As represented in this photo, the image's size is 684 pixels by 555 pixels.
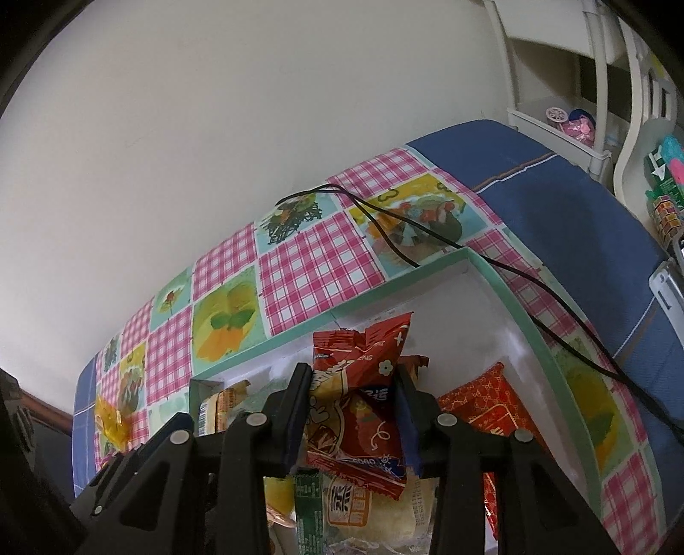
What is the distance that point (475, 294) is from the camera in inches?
7.64

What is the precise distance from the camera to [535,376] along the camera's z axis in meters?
0.143

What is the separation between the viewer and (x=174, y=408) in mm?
259

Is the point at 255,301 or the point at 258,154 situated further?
the point at 258,154

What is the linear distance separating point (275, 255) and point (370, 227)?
12.2cm

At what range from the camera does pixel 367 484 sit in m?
0.091

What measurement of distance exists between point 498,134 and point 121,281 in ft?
2.318

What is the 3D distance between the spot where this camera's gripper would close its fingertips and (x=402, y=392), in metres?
0.042

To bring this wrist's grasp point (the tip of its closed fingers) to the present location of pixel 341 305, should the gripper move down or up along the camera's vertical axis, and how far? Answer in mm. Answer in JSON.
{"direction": "up", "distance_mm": 32}

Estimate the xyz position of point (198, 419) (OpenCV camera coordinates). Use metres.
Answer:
(-0.146, 0.117, 0.211)

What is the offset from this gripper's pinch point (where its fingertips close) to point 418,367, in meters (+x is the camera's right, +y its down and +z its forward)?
(0.052, 0.013, 0.056)

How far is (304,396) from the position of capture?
9.6 centimetres

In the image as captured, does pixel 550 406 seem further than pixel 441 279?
No

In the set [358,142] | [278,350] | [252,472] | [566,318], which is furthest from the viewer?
[358,142]

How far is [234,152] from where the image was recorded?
0.998ft

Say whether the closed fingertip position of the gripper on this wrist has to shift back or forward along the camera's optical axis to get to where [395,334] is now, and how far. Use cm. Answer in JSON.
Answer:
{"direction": "back", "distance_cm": 2.3}

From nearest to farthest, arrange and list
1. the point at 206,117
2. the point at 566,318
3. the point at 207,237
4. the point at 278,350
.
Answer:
the point at 566,318, the point at 278,350, the point at 206,117, the point at 207,237

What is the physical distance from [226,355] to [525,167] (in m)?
0.431

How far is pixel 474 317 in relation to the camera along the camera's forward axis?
186mm

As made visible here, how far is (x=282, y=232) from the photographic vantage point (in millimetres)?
328

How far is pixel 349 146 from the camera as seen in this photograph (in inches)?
13.60

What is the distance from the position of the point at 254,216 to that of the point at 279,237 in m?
0.094

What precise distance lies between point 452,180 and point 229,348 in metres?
0.320

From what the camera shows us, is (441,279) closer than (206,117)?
Yes

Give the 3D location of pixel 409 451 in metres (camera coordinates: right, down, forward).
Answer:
(0.020, 0.049, 0.074)

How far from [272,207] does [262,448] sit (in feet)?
1.238

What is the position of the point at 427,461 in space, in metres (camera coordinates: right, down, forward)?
(0.023, 0.045, 0.061)
